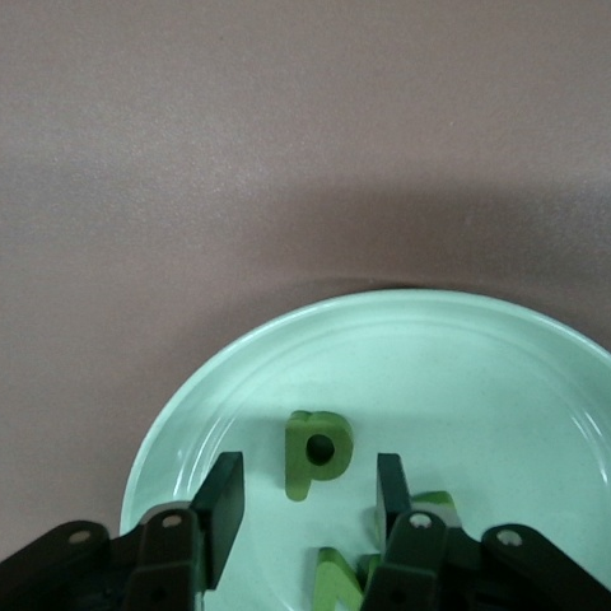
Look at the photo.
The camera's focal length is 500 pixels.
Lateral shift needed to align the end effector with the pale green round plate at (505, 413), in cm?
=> 7 centimeters to the right, more or less.
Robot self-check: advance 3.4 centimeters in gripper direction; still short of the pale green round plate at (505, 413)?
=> nope
